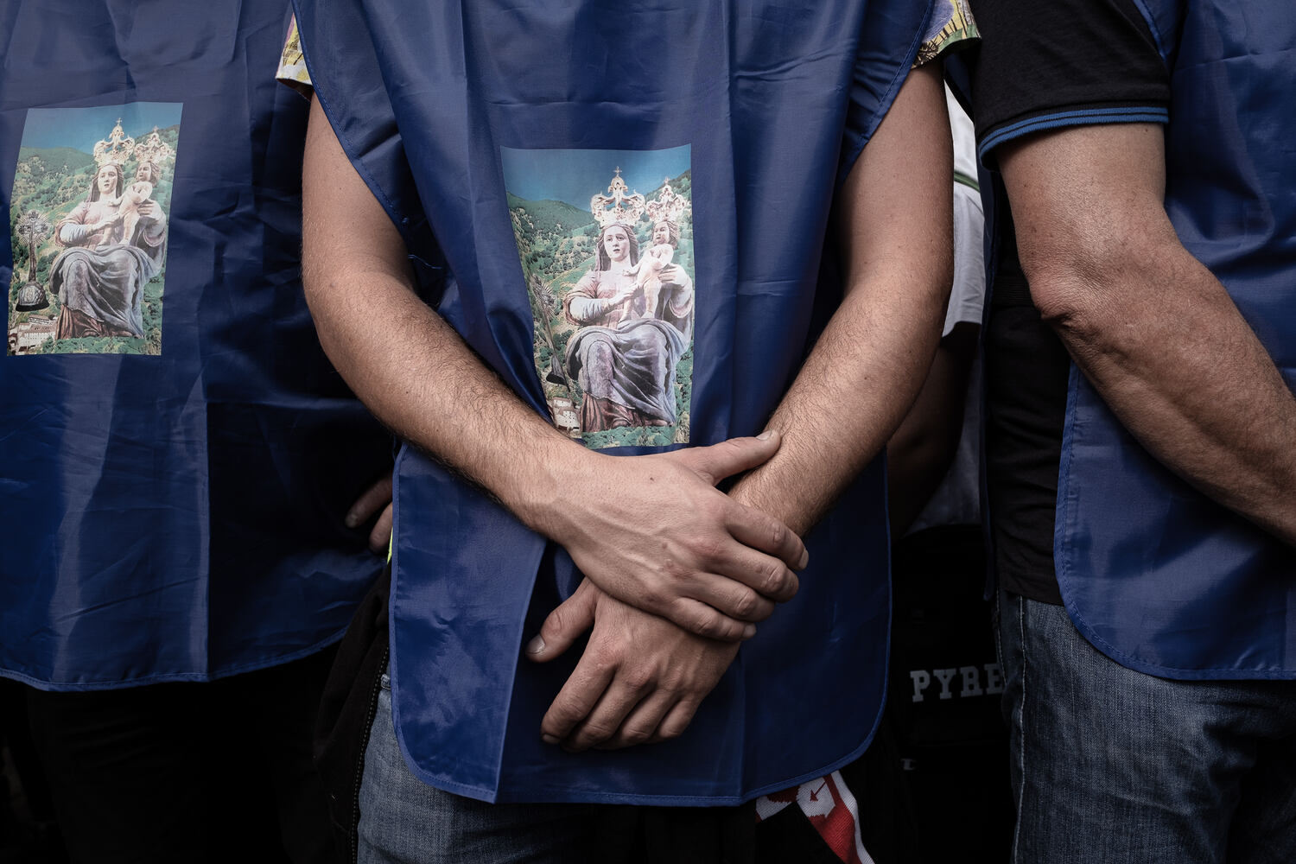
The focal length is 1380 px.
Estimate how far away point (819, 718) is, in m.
1.018
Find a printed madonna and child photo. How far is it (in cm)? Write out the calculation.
Location: (608, 289)
Edge pixels: (590, 152), (632, 444)
Apparent size = √((632 - 590)² + (444 - 152)²) = 295 px
Physical size ≈ 21.5 cm
Depth = focal length × physical size / apparent size = 1380 × 21.5 / 295 = 100.6 cm
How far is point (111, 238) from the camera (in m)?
1.209
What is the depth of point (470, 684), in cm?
97.7
